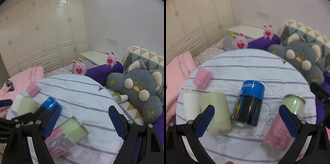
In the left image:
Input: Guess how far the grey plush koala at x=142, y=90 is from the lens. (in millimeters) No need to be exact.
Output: roughly 464mm
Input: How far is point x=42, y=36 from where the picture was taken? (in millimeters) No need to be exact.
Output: roughly 1426mm
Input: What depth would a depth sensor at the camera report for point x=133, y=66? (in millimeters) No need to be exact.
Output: roughly 598mm
